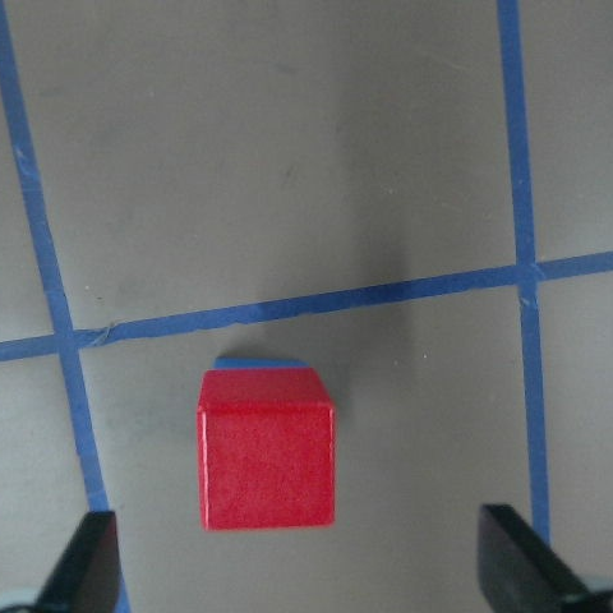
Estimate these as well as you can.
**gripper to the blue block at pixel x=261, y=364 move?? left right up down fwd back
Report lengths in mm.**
Left 7mm, up 13mm and forward 139mm.

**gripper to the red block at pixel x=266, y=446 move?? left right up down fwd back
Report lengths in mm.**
Left 6mm, up 3mm and forward 49mm.

